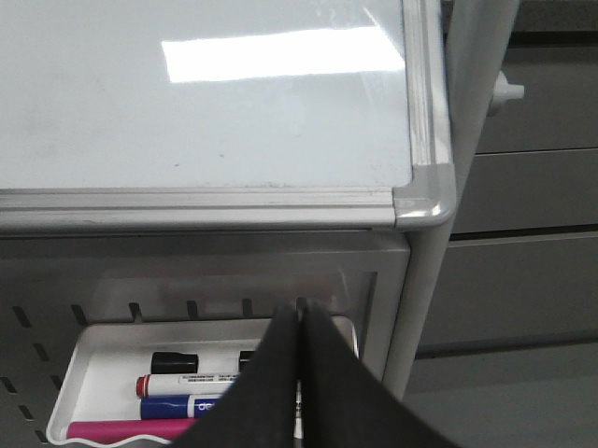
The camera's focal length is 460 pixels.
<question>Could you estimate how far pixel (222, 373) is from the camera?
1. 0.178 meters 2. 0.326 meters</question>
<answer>2. 0.326 meters</answer>
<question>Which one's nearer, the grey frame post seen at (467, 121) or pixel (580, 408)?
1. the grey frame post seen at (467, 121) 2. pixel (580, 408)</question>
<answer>1. the grey frame post seen at (467, 121)</answer>
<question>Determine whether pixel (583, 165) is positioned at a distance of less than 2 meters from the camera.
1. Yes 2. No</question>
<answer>1. Yes</answer>
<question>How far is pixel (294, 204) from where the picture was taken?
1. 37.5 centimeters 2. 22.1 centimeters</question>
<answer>2. 22.1 centimeters</answer>
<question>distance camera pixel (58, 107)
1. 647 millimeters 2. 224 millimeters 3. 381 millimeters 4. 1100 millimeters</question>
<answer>2. 224 millimeters</answer>
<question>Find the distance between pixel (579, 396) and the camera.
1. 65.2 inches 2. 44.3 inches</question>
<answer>2. 44.3 inches</answer>
